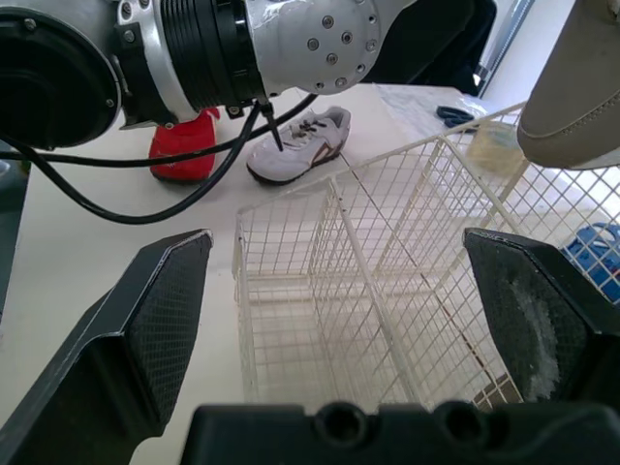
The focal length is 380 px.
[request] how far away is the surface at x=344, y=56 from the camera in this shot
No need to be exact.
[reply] 0.18 m.
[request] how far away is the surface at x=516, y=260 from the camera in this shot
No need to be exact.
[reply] 0.08 m.
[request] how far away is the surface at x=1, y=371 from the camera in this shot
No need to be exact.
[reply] 0.27 m.
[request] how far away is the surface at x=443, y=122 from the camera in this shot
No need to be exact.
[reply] 0.74 m.
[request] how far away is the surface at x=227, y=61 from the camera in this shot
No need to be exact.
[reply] 0.18 m.
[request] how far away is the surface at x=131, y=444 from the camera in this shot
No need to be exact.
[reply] 0.07 m.
